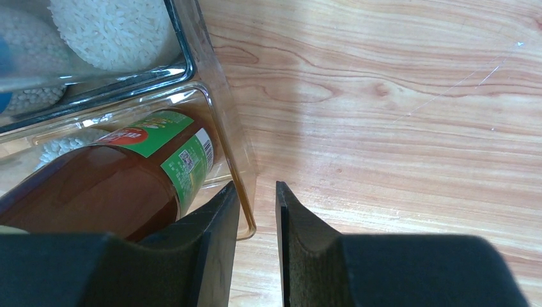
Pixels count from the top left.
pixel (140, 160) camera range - 11.4 cm.
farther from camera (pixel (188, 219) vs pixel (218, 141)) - Pixel (218, 141).
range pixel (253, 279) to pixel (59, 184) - 17.8 cm.
